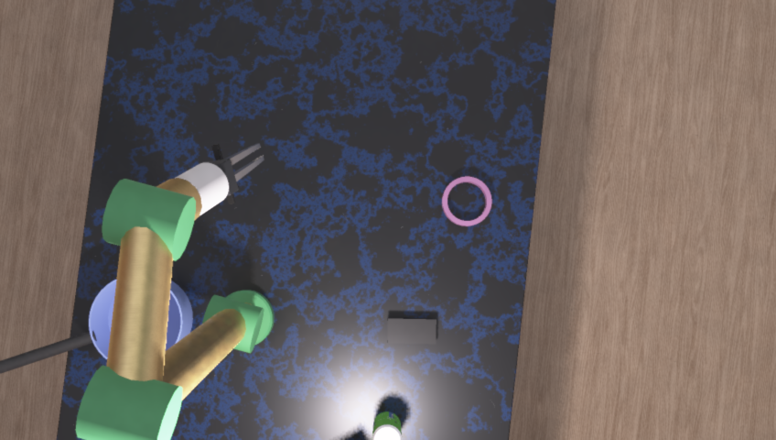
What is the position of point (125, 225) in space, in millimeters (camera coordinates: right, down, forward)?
(-313, 7, 1014)

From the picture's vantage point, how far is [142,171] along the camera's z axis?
5.400 feet

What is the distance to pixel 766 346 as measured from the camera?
226.3 cm

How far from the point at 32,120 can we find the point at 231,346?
1.271m

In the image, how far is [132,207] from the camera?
1013 millimetres

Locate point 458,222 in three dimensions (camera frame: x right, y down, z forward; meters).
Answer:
(0.134, 0.004, 1.620)

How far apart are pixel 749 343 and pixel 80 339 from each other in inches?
66.58

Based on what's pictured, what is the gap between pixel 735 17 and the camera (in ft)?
7.547

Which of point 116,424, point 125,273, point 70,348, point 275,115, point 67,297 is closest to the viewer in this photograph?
point 116,424

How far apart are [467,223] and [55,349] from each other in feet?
2.586

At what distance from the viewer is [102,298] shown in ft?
5.154

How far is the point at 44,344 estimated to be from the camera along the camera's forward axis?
2256 mm

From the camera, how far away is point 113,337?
3.134 ft

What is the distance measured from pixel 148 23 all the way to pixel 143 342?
903mm

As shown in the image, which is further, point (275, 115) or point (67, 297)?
point (67, 297)

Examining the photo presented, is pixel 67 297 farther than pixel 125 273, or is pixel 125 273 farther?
pixel 67 297

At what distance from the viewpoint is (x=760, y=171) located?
228.3 centimetres
